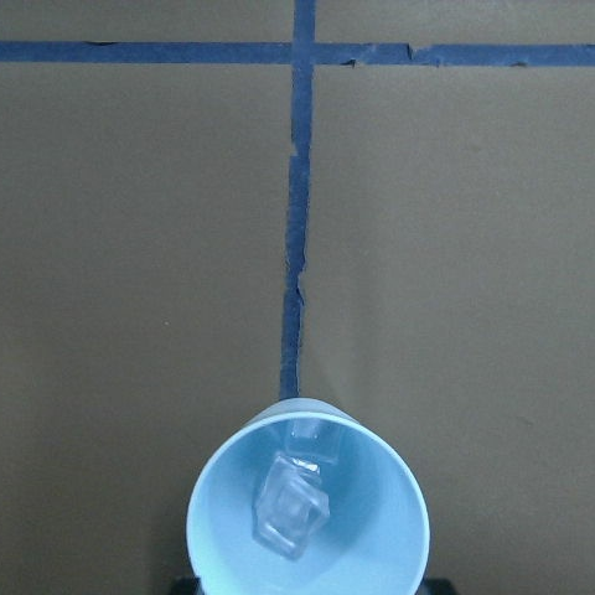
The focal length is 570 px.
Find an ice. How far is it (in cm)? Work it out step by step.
Pixel: (291, 505)
Endpoints: (274, 550), (311, 462)
Size in pixels = √((311 − 274)² + (550 − 462)²) = 95 px
Real size ≈ 4.0 cm
Distance from the camera = focal length × real size ÷ size in pixels = 570 × 4.0 ÷ 95 = 24.0 cm
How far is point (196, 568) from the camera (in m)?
0.183
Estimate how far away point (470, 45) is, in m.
0.256
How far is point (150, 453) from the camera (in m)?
0.267
